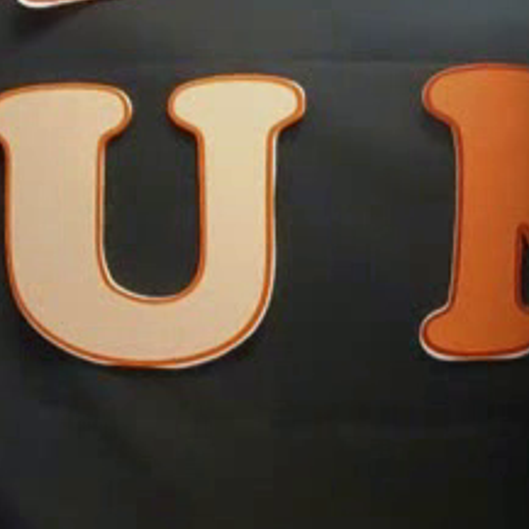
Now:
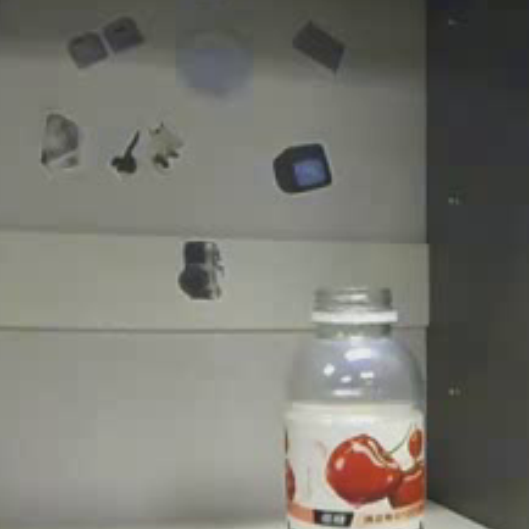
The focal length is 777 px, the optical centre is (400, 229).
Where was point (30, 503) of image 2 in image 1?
out of view
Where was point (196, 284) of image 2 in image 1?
out of view
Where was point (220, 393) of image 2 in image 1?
out of view
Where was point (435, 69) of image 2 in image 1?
out of view
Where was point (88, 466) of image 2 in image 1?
out of view
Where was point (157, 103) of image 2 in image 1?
out of view
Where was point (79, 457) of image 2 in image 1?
out of view
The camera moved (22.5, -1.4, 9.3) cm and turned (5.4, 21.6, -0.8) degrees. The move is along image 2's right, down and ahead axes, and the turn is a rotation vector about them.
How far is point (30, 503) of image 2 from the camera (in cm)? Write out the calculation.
Match in image 1: out of view, so can't triangulate
Estimated depth ≈ 50.2 cm
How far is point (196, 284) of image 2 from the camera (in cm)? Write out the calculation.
Match in image 1: out of view, so can't triangulate
Estimated depth ≈ 56.3 cm
